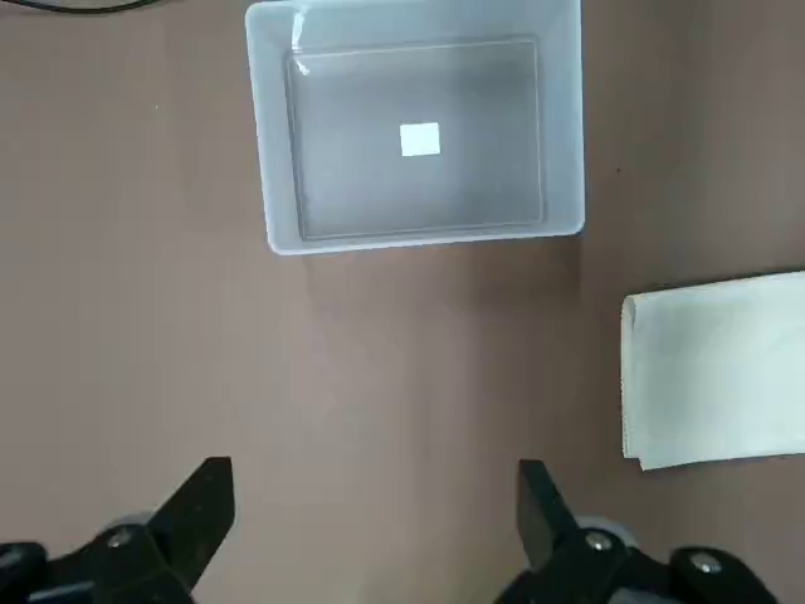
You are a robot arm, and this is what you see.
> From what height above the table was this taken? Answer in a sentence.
It's 59.9cm up.
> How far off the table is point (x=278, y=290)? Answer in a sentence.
It's 0.0cm up.
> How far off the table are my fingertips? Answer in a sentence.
I'd estimate 45.2cm.
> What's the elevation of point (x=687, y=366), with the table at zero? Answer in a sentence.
Its height is 1.5cm.
